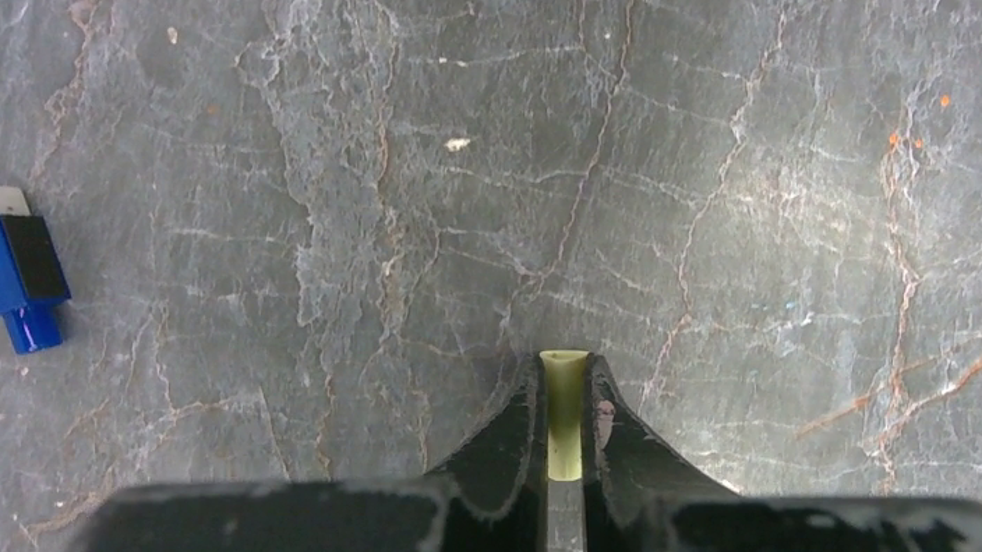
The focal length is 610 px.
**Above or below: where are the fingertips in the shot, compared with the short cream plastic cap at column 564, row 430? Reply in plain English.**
The fingertips appear above the short cream plastic cap at column 564, row 430 in the shot.

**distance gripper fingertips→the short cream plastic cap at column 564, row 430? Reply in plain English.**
Measured at the fingertips, my distance to the short cream plastic cap at column 564, row 430 is 1.5 centimetres.

